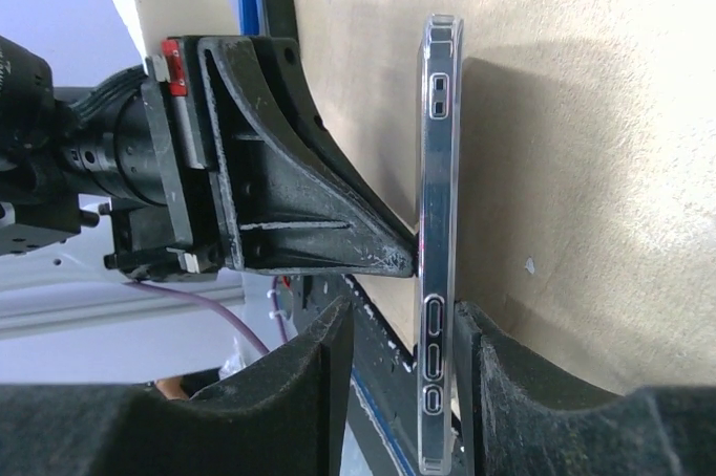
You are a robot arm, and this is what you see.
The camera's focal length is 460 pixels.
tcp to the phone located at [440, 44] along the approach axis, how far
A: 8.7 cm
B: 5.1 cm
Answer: B: 5.1 cm
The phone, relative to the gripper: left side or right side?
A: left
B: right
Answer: B: right
